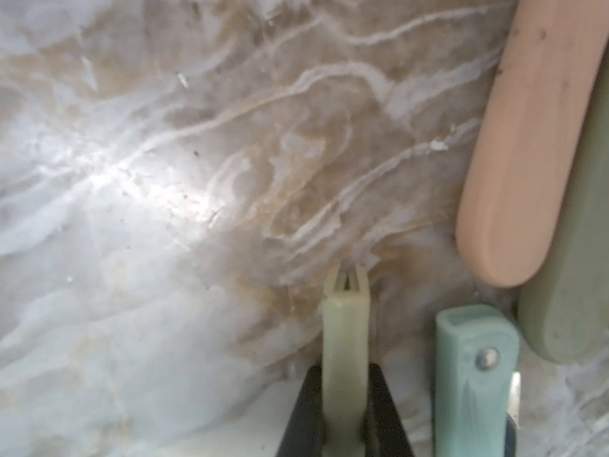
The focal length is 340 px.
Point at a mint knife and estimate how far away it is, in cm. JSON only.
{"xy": [468, 388], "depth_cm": 9.1}
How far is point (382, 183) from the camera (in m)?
0.085
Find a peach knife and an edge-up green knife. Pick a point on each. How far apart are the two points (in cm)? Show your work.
Peach knife: at (543, 99), depth ≈ 7.4 cm
Edge-up green knife: at (341, 335), depth ≈ 7.2 cm
Offset in the image plane ≈ 6.5 cm
Depth offset = 7.4 - 7.2 = 0.2 cm
Distance = √(offset in the image plane² + depth offset²) = √(6.5² + 0.2²) = 6.5 cm
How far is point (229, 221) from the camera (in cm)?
8.3
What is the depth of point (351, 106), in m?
0.079
